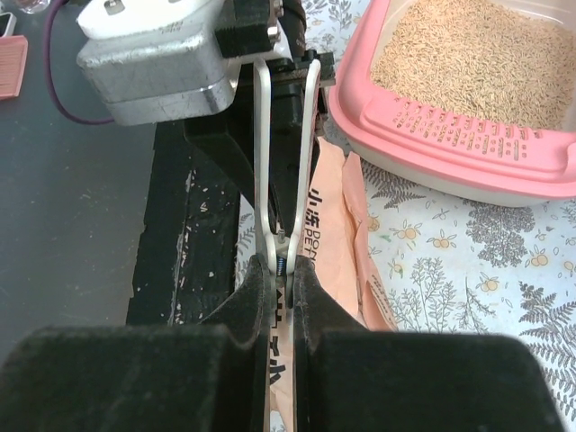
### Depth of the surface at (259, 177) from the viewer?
around 131 mm

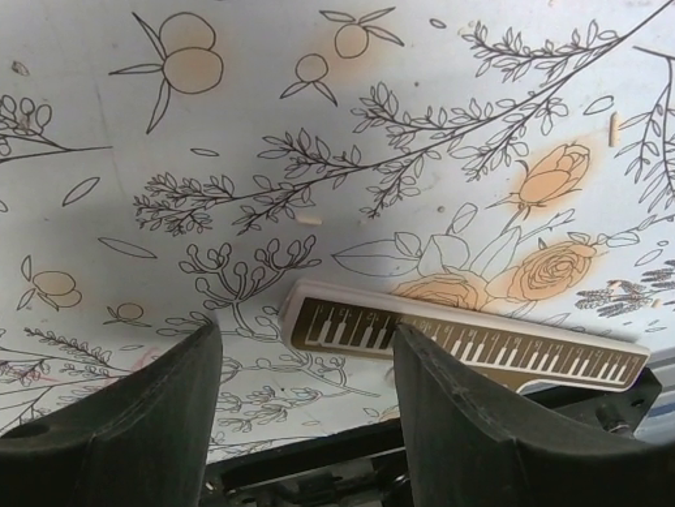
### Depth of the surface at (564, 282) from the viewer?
around 169 mm

